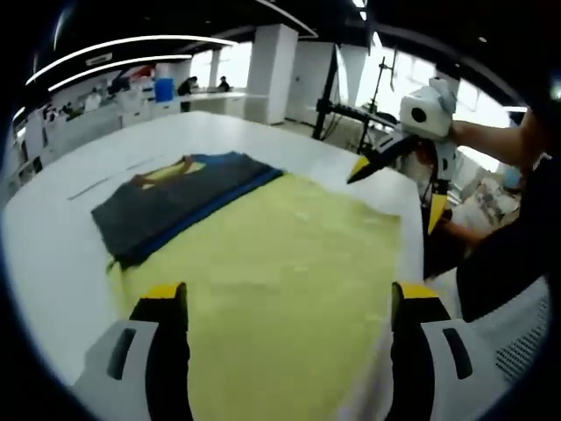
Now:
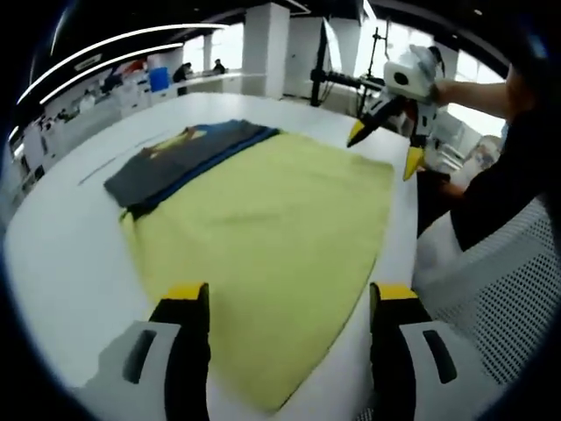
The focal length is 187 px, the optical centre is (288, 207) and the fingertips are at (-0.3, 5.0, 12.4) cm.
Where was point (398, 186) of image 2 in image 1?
[409, 244]
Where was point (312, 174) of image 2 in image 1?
[319, 231]
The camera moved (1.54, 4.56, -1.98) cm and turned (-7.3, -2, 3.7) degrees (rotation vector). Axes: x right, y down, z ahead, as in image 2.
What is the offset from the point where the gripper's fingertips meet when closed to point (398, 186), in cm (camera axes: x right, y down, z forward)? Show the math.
Same point in image 1: (409, 244)
Lens distortion: too large to triangulate
Estimated depth ≈ 26.6 cm
Right of the camera ≈ 18.0 cm
Down from the camera ≈ -3.4 cm
Offset = (right, down, depth) − fingertips = (18.0, -3.4, 26.6) − (-0.3, 5.0, 12.4) = (18.3, -8.4, 14.2) cm
Would the fingertips close on that exact spot? no
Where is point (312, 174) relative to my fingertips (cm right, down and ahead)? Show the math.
Same point in image 1: (319, 231)
Lens distortion: small
Without the rotation = (319, 231) rotated by (7.3, 2, -3.7) degrees = (326, 205)
Disparity in y = 205 − 174 = 31 px
Pixels from centre = 205 − 207 = -2 px
Depth = (focal length × move down − pixels from centre × move ahead) / disparity = (187 × 4.56 − (-2) × (-1.98)) / 31 = (852.72 − 3.96) / 31 = 848.76 / 31 = 27.4 cm
Right of the camera = (x − centre x) × depth / focal length = (312 − 288) × 27.4 / 187 = 3.5 cm
Down from the camera = (y − centre y) × depth / focal length = (174 − 207) × 27.4 / 187 = -4.8 cm
Offset = (right, down, depth) − fingertips = (3.5, -4.8, 27.4) − (-0.3, 5.0, 12.4) = (3.8, -9.8, 15.0) cm
Would the fingertips close on that exact spot? no
